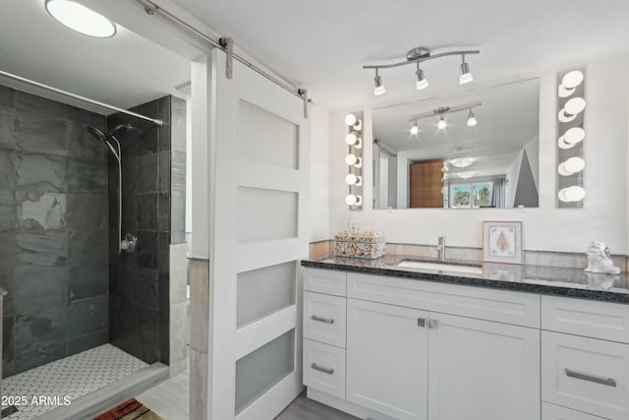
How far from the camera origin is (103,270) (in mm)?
2686

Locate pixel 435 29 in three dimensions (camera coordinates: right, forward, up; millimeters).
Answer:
(596, 1387, 888)

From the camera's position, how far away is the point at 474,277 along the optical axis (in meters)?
1.41

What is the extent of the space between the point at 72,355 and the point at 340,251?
2512 mm

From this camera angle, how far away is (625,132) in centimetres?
161

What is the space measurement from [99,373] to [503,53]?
11.6 feet

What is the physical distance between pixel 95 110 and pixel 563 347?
3.68 metres

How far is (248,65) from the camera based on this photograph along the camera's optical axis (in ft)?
5.08

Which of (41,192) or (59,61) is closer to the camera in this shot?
(59,61)

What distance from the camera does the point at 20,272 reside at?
2178 millimetres

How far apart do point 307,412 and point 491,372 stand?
44.5 inches

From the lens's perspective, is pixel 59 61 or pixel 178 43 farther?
pixel 59 61

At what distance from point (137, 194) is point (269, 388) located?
6.28ft

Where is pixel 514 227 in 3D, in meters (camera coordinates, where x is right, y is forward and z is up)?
(1.31, 1.85, -0.12)

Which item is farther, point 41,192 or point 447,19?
point 41,192

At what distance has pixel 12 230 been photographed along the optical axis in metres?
2.14

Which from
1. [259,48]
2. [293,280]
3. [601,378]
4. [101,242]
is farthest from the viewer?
[101,242]

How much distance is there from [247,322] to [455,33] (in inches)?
74.7

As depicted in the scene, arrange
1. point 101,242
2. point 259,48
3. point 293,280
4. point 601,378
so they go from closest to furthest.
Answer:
1. point 601,378
2. point 259,48
3. point 293,280
4. point 101,242

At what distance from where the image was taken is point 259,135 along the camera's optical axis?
1689mm

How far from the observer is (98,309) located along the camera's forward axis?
2637 millimetres

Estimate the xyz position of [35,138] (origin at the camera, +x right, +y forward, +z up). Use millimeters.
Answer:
(-2223, 2254, 572)

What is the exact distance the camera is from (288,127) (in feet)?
6.30
